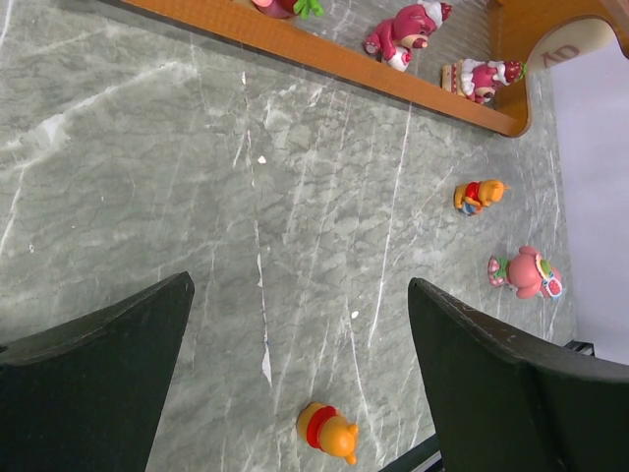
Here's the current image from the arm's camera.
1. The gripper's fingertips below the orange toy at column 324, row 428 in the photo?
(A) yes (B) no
B
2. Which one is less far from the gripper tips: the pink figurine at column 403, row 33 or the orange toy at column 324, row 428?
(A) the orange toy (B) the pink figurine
A
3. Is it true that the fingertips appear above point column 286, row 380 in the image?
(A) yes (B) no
A
